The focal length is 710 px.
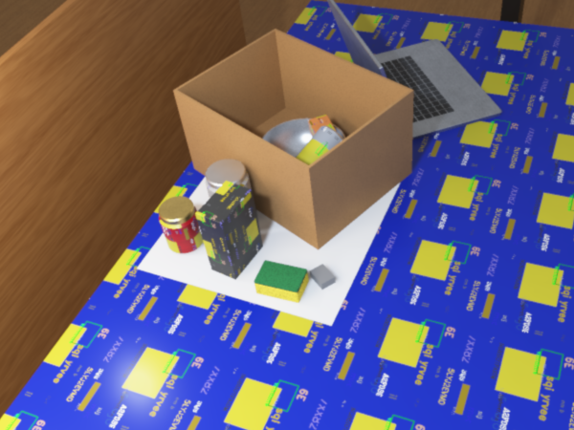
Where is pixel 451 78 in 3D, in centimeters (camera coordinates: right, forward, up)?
(41.1, 177.8, 34.2)

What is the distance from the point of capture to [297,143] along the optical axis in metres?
1.65

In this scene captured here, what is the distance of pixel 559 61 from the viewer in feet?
5.91

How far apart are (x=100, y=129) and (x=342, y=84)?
2.019ft

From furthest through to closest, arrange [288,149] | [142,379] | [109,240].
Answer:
[109,240]
[288,149]
[142,379]

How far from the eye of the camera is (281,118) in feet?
5.74

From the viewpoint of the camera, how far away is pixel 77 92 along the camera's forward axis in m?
1.65

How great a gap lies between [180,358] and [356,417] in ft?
1.11

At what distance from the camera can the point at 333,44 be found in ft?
6.47

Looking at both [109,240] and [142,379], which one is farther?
[109,240]

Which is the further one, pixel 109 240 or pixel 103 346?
pixel 109 240

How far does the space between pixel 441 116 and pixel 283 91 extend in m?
0.39

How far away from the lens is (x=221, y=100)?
5.280 ft

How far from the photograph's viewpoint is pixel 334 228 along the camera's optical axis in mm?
1438

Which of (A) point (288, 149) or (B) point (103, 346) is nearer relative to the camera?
(B) point (103, 346)

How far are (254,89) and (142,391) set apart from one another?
76.2 cm

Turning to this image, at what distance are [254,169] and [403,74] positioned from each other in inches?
23.17

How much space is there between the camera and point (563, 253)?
1.36m

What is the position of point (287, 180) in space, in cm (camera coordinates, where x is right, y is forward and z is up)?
(0.1, 136.0, 6.7)

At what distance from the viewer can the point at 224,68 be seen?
5.150ft

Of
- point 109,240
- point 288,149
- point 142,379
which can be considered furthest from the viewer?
point 109,240

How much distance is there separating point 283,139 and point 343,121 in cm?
14.5

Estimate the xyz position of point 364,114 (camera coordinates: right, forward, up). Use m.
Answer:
(0.169, 1.562, 0.222)
